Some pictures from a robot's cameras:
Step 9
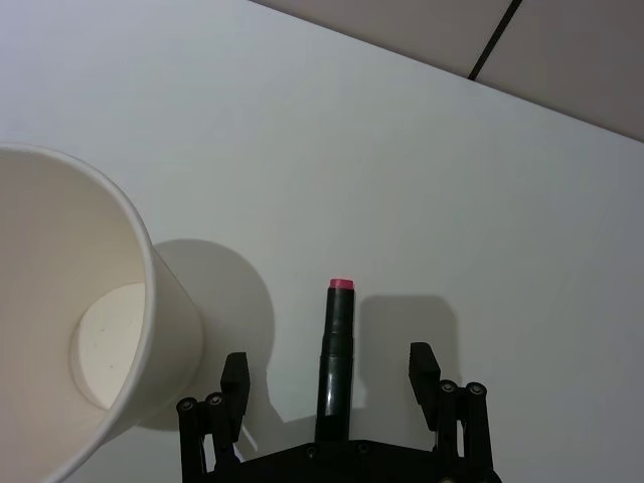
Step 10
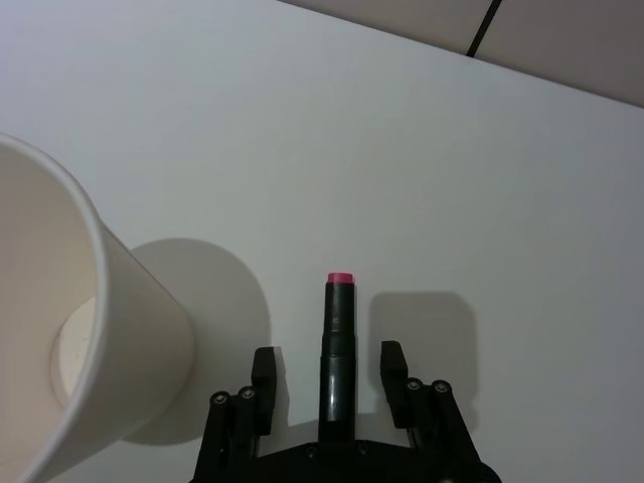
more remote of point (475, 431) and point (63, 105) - Point (63, 105)
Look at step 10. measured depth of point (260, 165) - 8.6 inches
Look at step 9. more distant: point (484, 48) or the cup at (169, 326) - Point (484, 48)
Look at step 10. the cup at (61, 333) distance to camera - 6.9 inches
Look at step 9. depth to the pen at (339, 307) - 8.0 inches
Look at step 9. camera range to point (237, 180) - 9.3 inches
